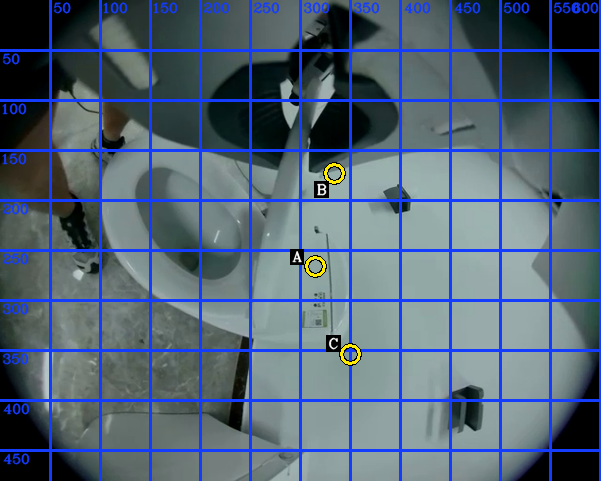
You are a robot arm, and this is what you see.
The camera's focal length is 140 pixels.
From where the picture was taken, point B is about 57.5 inches away.
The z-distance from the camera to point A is 18.9 inches.
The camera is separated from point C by 19.5 inches.
